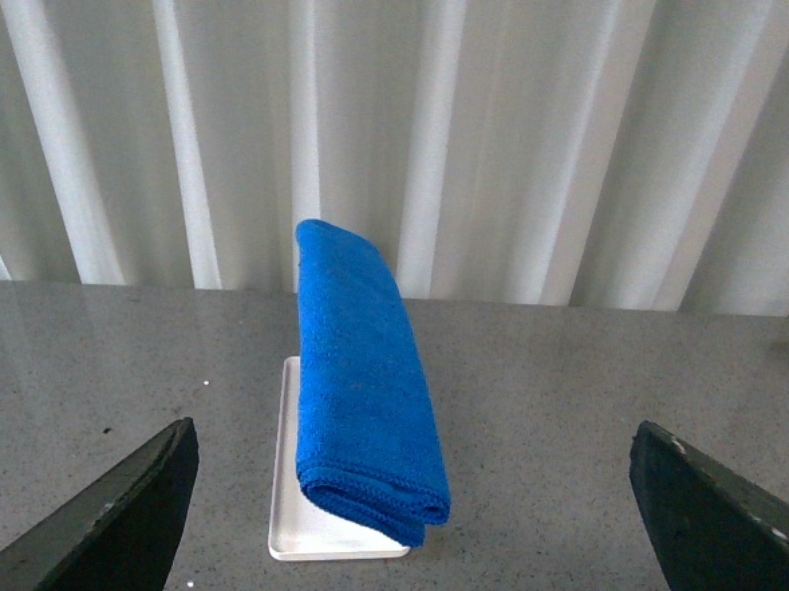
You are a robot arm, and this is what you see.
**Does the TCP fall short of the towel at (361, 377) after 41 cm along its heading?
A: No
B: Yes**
A

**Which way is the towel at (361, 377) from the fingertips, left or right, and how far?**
Left by 0.8 cm

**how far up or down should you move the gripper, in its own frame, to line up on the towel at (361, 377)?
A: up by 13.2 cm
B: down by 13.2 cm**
B

